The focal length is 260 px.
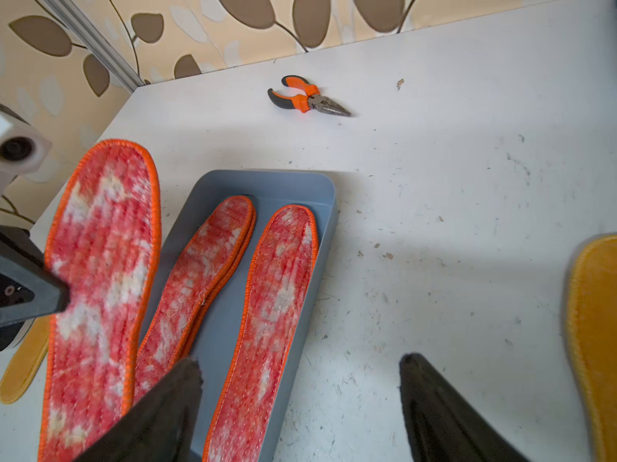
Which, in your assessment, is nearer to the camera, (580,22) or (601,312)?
(601,312)

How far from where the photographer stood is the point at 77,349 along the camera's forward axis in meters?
0.161

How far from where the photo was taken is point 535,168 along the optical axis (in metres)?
0.236

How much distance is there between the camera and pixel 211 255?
283 mm

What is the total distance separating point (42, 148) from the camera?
0.594 feet

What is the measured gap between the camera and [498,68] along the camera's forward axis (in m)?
0.299

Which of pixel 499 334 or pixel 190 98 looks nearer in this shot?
pixel 499 334

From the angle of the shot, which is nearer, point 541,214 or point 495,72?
point 541,214

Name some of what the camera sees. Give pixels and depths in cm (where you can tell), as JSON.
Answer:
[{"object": "storage box", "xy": [272, 186], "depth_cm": 29.7}, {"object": "orange-yellow insole", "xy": [616, 339]}]

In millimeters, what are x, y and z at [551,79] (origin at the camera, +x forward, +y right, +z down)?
(271, 243, -143)

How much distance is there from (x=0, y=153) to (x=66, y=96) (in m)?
0.607

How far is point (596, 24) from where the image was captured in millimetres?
284

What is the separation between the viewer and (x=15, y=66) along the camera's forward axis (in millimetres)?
496

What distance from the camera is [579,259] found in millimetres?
193

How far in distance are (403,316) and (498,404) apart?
0.240 ft

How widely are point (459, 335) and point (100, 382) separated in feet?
0.807

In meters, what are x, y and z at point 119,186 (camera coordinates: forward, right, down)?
(0.170, -0.130, -0.028)

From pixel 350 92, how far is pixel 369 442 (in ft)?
1.194
